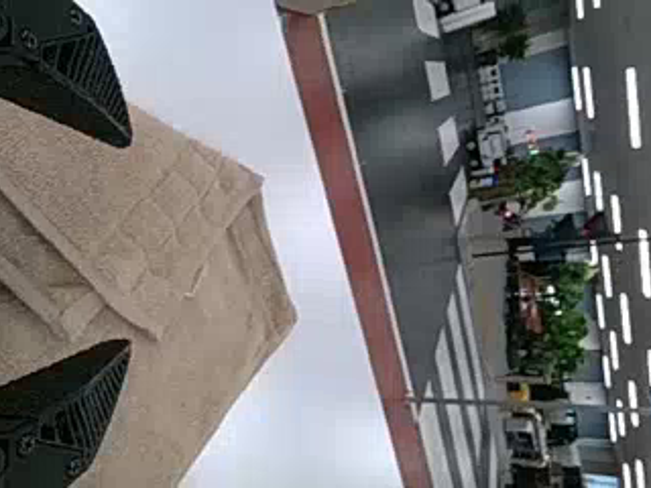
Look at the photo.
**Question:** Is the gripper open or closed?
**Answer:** The gripper is open.

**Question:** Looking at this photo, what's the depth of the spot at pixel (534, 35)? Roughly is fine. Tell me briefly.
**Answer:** The camera is separated from the spot at pixel (534, 35) by 1128 centimeters.

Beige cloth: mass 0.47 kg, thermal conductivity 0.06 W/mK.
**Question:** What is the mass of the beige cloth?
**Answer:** The beige cloth has a mass of 0.47 kg.

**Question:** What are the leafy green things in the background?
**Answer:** Plants

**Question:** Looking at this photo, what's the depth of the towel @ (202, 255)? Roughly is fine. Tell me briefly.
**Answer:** Along the camera's viewing axis, the towel @ (202, 255) is 31 centimeters out.

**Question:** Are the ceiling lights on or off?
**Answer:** The ceiling lights are on.

